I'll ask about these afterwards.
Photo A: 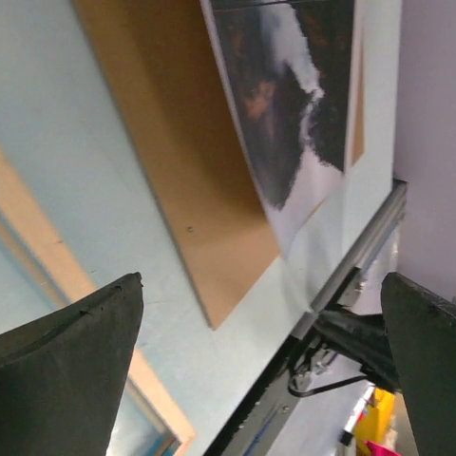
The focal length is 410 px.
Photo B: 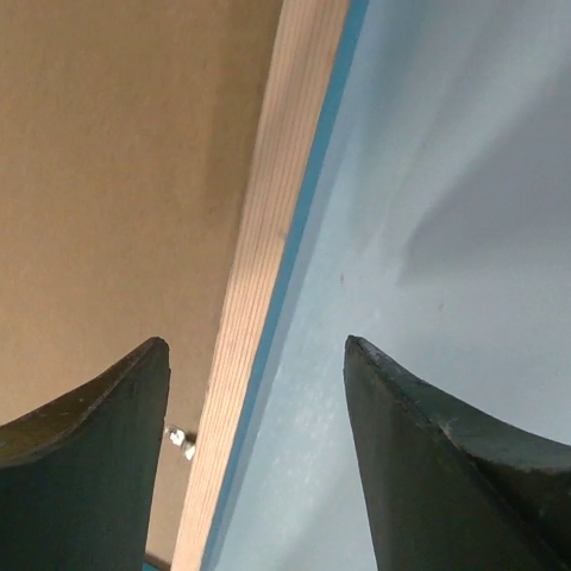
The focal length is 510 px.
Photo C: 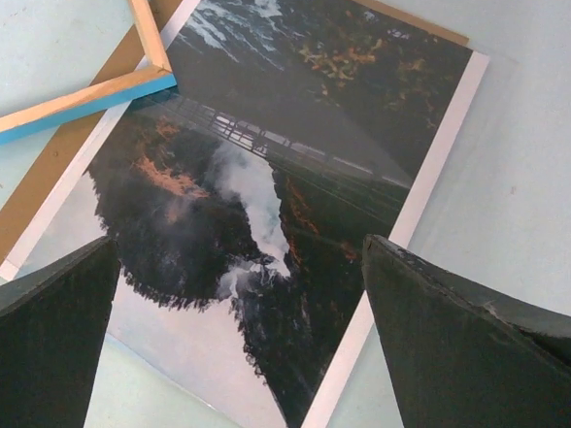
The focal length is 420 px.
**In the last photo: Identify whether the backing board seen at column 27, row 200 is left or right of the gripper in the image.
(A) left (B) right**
(A) left

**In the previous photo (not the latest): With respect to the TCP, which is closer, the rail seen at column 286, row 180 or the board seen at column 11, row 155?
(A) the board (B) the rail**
(B) the rail

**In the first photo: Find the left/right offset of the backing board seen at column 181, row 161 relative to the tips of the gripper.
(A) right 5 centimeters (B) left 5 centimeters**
(B) left 5 centimeters

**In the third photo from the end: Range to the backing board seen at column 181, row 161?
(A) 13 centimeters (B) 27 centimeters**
(B) 27 centimeters

